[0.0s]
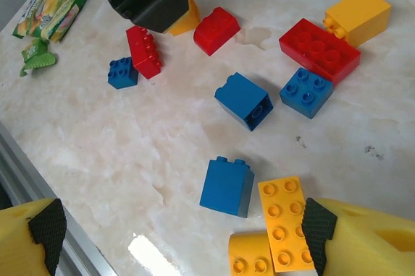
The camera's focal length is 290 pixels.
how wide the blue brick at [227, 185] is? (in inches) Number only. 1.6
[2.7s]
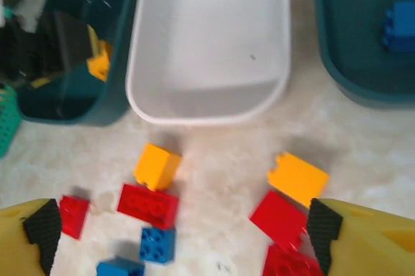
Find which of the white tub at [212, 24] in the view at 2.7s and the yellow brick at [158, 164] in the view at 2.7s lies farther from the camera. white tub
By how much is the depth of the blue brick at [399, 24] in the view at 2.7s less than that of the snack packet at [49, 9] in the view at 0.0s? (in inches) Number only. 10.0
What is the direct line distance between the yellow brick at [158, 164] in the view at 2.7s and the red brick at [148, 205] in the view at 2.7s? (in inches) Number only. 1.8
